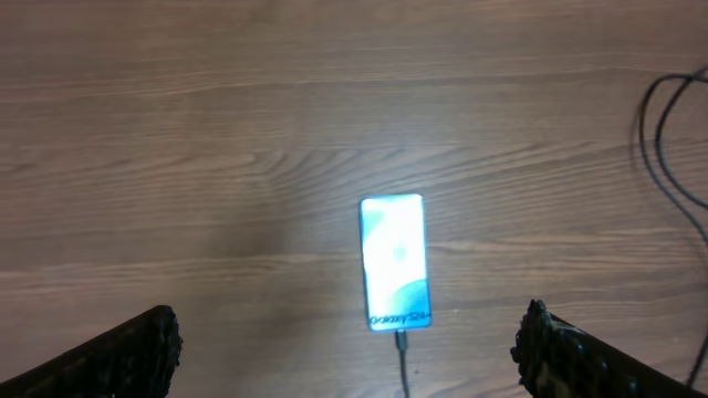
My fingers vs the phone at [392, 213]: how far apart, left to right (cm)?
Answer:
Estimate: 4.5 centimeters right.
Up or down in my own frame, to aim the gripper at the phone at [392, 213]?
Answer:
Move the gripper down.
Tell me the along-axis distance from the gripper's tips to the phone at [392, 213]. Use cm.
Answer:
31.2 centimeters along the approach axis.
